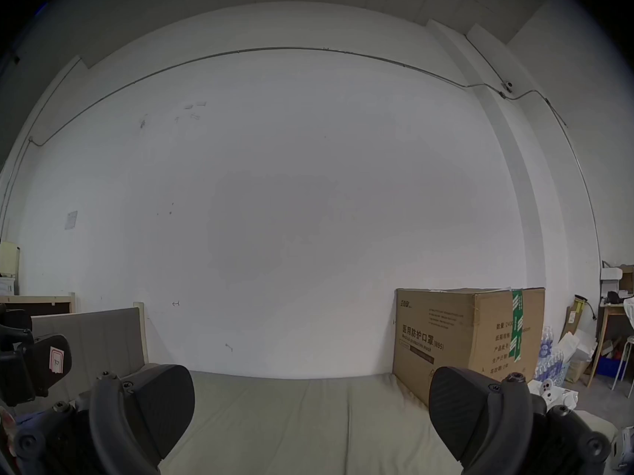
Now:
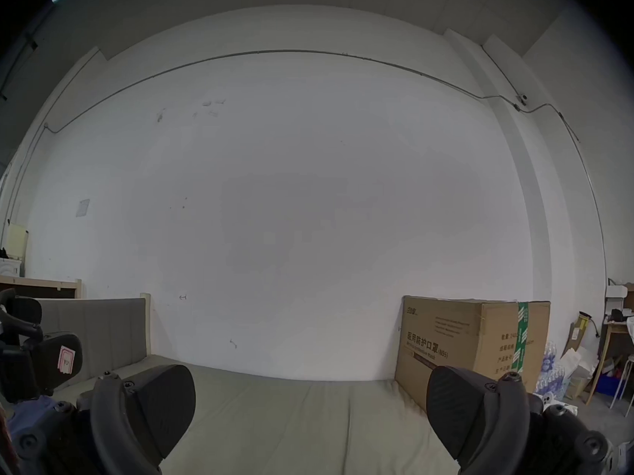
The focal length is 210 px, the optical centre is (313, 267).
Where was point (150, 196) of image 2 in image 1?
[137, 204]
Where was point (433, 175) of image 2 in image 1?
[420, 166]
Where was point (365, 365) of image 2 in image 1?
[362, 360]
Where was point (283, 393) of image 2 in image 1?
[282, 393]
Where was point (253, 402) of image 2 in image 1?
[252, 405]
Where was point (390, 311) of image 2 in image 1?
[383, 304]
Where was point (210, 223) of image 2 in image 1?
[198, 227]
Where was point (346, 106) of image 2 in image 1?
[330, 102]
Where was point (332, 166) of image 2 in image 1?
[318, 163]
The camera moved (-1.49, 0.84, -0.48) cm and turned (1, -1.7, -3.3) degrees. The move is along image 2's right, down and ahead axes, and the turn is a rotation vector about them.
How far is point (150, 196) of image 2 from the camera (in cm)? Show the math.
Same point in image 1: (137, 204)
Lens distortion: too large to triangulate
Depth ~ 110.9 cm
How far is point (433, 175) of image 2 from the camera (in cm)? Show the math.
Same point in image 1: (420, 166)
Lens distortion: too large to triangulate
Depth ~ 116.4 cm
